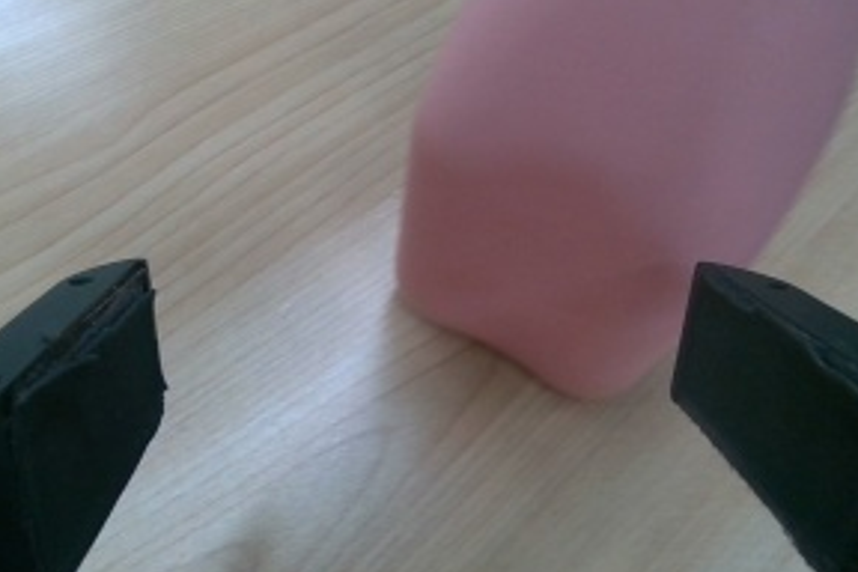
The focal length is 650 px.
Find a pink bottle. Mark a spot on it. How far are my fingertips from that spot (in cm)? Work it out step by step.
Where the fingertips would meet: at (436, 315), depth ~ 11.2 cm
Pink bottle: at (644, 72), depth ~ 9.5 cm
Ahead = object depth - fingertip depth = 9.5 - 11.2 = -1.7 cm
Right of the fingertips ~ 2.9 cm
Down from the fingertips ~ -3.6 cm
Straight-line distance = sqrt(ahead**2 + right**2 + down**2) = sqrt((-1.7)**2 + 2.9**2 + (-3.6)**2) = 4.9 cm
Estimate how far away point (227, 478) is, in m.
0.15
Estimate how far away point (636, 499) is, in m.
0.15
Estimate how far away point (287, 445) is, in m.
0.15
